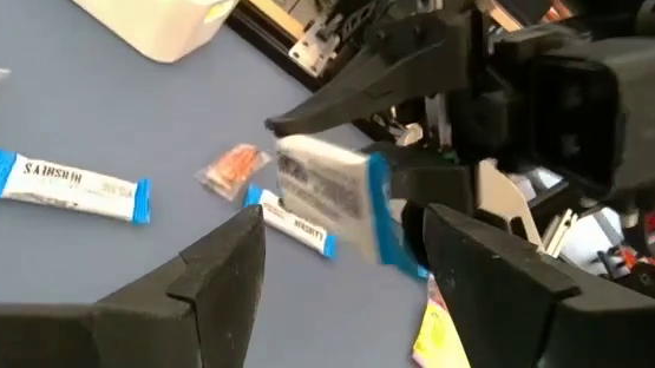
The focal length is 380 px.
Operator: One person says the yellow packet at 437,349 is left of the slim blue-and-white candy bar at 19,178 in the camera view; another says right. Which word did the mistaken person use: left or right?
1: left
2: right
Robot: 1: left
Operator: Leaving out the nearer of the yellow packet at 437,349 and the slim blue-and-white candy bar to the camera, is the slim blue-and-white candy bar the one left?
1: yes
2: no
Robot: 2: no
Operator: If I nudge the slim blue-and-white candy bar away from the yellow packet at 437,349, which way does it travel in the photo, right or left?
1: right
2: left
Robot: 2: left
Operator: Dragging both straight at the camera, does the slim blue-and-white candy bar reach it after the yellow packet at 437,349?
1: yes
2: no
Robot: 2: no
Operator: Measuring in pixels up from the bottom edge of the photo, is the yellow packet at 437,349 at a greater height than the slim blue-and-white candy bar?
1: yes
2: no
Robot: 2: no
